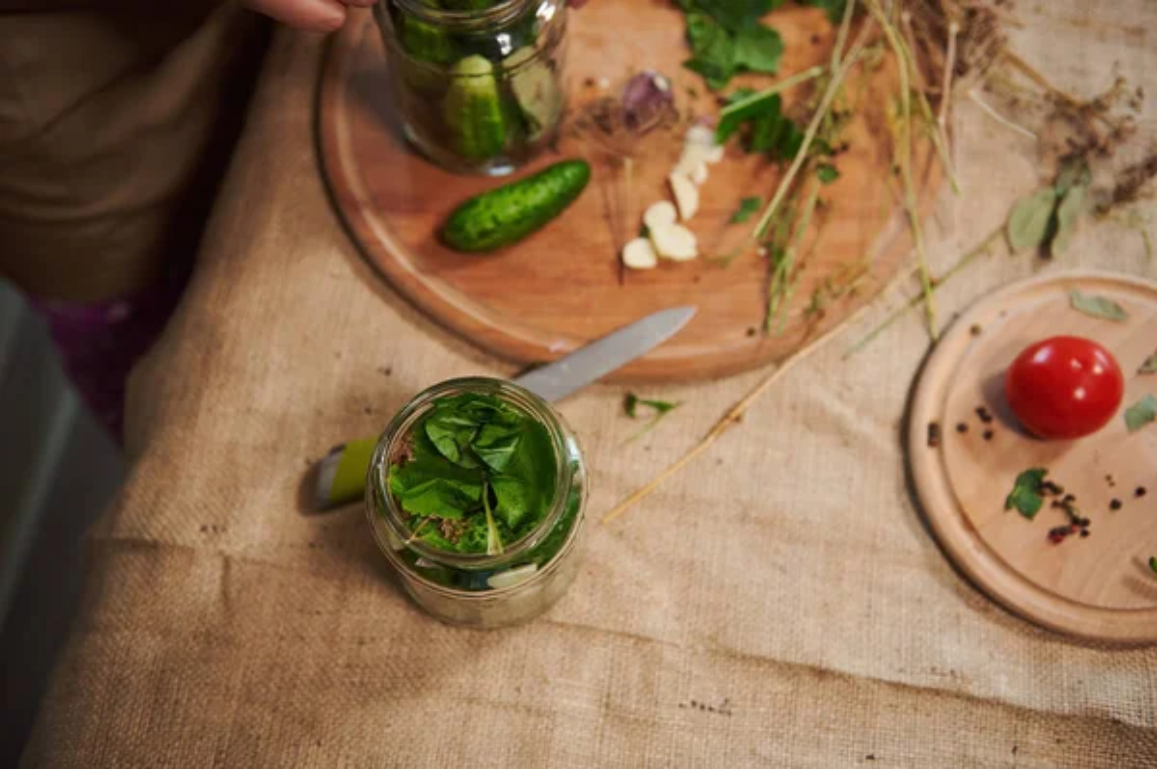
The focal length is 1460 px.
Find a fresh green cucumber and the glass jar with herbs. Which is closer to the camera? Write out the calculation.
Fresh green cucumber: pixel (515, 209), depth ≈ 74.8 cm
Glass jar with herbs: pixel (479, 502), depth ≈ 63.1 cm
Compare the depths: 63.1 < 74.8
Answer: glass jar with herbs
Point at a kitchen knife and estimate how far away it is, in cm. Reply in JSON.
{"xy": [538, 380], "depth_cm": 73.3}
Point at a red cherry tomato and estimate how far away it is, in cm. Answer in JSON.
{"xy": [1065, 388], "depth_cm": 70.2}
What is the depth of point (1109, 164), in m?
0.811
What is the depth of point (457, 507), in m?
0.632
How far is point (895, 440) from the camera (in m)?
0.752
